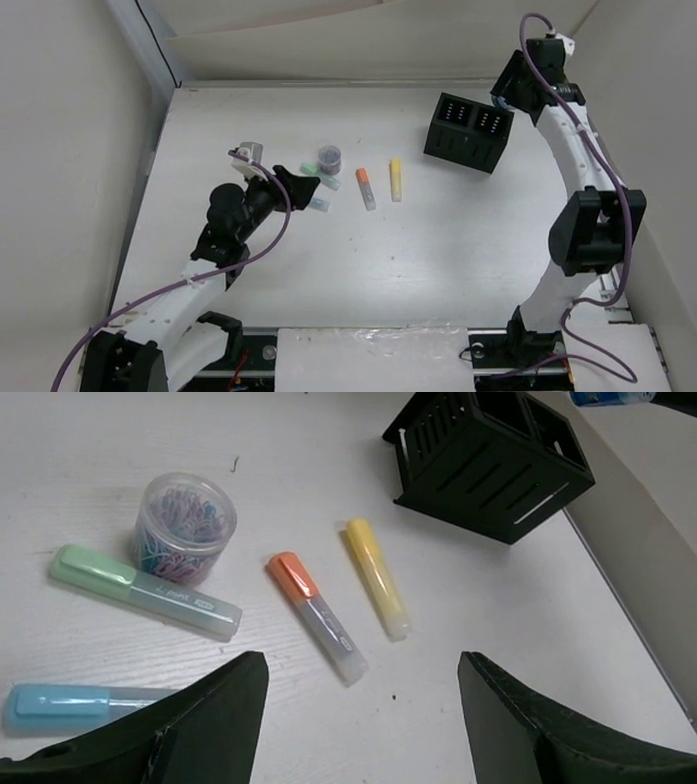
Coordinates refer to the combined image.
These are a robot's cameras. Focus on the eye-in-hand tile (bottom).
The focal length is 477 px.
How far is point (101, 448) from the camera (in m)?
0.350
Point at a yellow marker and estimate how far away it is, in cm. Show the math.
Pixel: (375, 578)
Opposite edges: (354, 520), (403, 638)
Span in the image = √((403 - 354)² + (638 - 520)²) = 128 px
Real span ≈ 11.9 cm
Distance from the camera = focal length × real span / span in the image = 477 × 11.9 / 128 = 44.3 cm
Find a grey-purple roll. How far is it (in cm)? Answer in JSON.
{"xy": [185, 529], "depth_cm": 30.9}
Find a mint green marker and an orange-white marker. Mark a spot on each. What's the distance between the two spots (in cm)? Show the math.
Mint green marker: at (146, 593), depth ≈ 30.8 cm
Orange-white marker: at (317, 617), depth ≈ 37.8 cm
Gap across the image ≈ 10.4 cm
Depth gap = 37.8 - 30.8 = 7.0 cm
Distance = √(gap across the image² + depth gap²) = √(10.4² + 7.0²) = 12.5 cm
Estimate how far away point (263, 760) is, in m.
0.312
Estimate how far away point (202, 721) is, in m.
0.096
